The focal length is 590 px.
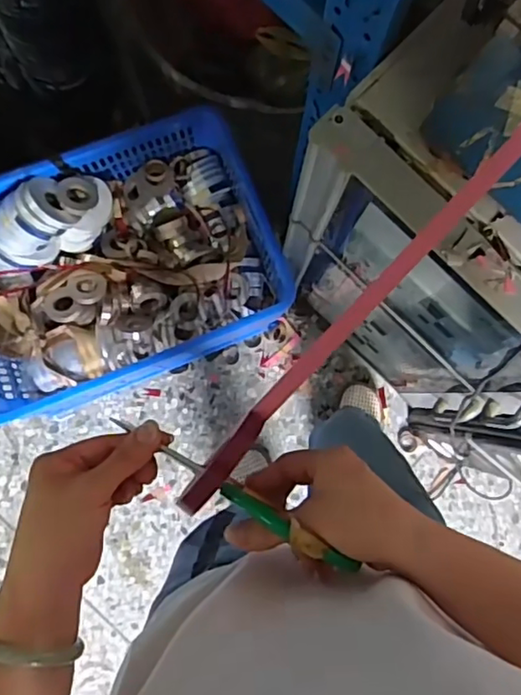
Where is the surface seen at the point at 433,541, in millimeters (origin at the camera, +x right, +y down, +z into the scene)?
(113, 126, 381)

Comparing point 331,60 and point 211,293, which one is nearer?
point 331,60

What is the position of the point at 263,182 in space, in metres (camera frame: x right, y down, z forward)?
(0.009, -0.379, 1.352)

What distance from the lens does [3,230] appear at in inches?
43.30

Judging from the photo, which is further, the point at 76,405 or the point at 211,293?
the point at 76,405

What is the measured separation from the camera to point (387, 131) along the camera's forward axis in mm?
584

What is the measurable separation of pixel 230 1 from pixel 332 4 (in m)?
0.871

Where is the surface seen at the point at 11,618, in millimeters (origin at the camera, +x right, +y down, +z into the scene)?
(-149, 162, 371)

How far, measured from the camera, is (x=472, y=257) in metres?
0.571

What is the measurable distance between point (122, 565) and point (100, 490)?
102.6 cm

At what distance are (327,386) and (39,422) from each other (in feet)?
2.116

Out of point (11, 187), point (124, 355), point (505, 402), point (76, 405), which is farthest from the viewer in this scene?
point (76, 405)

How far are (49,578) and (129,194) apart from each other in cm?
97.8

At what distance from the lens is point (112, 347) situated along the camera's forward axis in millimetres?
1218

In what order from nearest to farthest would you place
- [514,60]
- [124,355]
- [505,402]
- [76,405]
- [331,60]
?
[514,60] → [331,60] → [505,402] → [124,355] → [76,405]

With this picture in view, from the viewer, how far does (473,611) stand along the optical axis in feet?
1.202

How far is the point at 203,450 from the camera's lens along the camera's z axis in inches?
53.77

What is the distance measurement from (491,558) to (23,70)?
1.155 m

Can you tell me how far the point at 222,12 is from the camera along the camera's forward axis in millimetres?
1320

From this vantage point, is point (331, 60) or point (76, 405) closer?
point (331, 60)

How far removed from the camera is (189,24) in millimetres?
1352

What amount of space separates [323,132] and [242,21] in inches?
35.14

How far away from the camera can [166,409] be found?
1.372 meters
